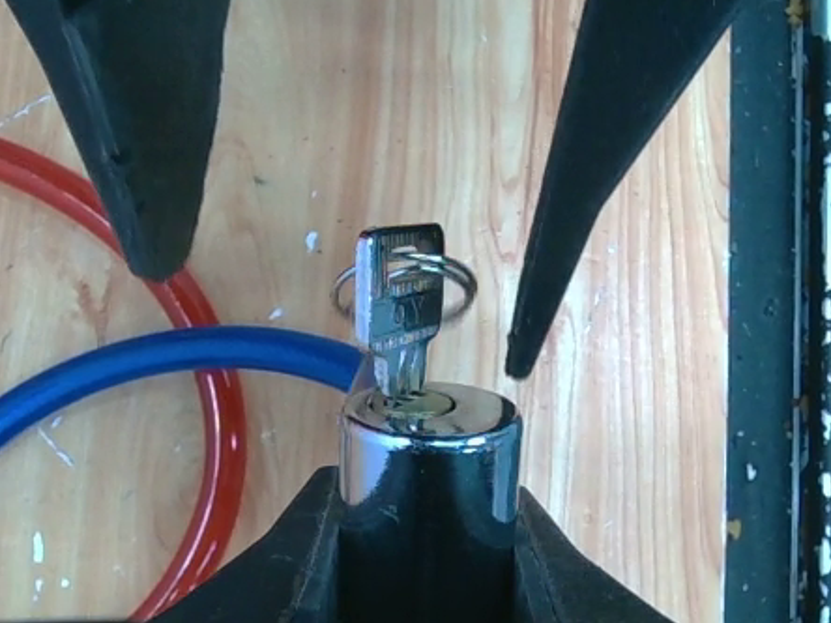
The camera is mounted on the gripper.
Input: Along the viewing direction, how far away is the key at (395,283) in millimetres? Digits only.
Output: 103
Input: Sanity check: how long is the key at (395,283) really in millimetres? Digits only.
Output: 22
